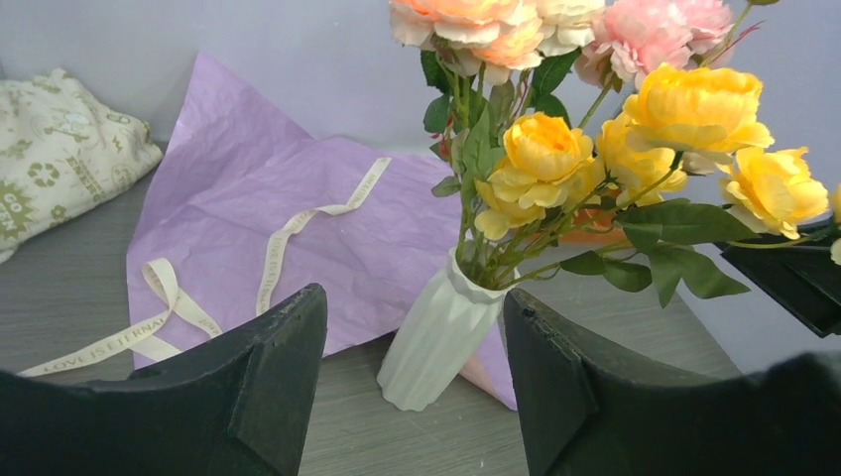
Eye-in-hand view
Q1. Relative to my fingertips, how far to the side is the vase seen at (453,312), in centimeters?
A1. right 3.3

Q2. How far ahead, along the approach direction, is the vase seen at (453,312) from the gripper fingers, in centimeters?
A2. 12.1

